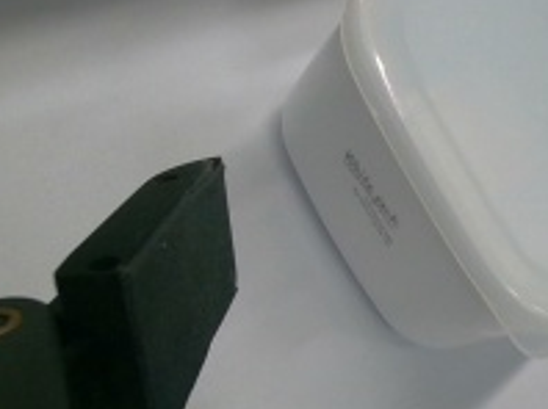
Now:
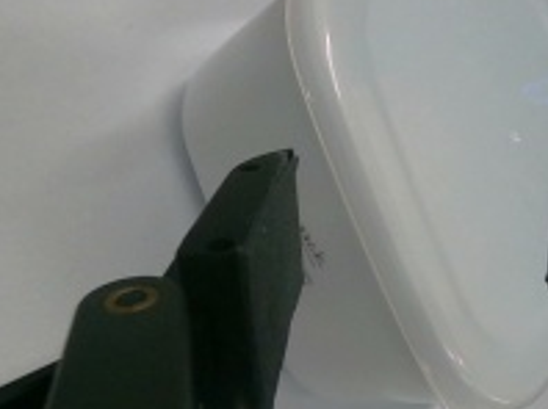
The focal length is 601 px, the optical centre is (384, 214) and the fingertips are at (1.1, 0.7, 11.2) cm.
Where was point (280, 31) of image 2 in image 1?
[341, 53]
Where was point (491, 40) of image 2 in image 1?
[528, 29]
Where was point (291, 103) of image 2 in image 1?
[360, 114]
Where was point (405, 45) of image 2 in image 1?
[443, 47]
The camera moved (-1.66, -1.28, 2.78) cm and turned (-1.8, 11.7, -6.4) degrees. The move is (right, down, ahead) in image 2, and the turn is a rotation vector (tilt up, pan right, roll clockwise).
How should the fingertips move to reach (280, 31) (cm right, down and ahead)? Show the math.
Match in image 1: (341, 53)
Lens distortion: small
Corrected for the turn = (341, 53) rotated by (1.8, -11.7, 6.4) degrees = (234, 16)
Disparity in x = 234 - 280 = -46 px
Pixels from centre = 234 - 384 = -150 px
Depth = (focal length * move right - pixels from centre * move ahead) / disparity = (601 * (-1.66) - (-150) * 2.78) / (-46) = (-997.66 - (-417)) / (-46) = -580.66 / (-46) = 12.6 cm
Right of the camera = (x - centre x) * depth / focal length = (280 - 384) * 12.6 / 601 = -2.2 cm
Down from the camera = (y - centre y) * depth / focal length = (31 - 214) * 12.6 / 601 = -3.8 cm
Offset = (right, down, depth) - fingertips = (-2.2, -3.8, 12.6) - (1.1, 0.7, 11.2) = (-3.3, -4.5, 1.4) cm
Between the fingers? no
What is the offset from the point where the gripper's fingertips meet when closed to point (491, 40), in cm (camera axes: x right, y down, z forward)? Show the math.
Match in image 1: (528, 29)
Lens distortion: small
Corrected for the turn = (528, 29) rotated by (1.8, -11.7, 6.4) degrees = (424, 24)
Disparity in x = 424 - 491 = -67 px
Pixels from centre = 424 - 384 = 40 px
Depth = (focal length * move right - pixels from centre * move ahead) / disparity = (601 * (-1.66) - 40 * 2.78) / (-67) = (-997.66 - 111.2) / (-67) = -1108.86 / (-67) = 16.6 cm
Right of the camera = (x - centre x) * depth / focal length = (491 - 384) * 16.6 / 601 = 3.0 cm
Down from the camera = (y - centre y) * depth / focal length = (40 - 214) * 16.6 / 601 = -4.8 cm
Offset = (right, down, depth) - fingertips = (3.0, -4.8, 16.6) - (1.1, 0.7, 11.2) = (1.9, -5.5, 5.4) cm
Between the fingers? no
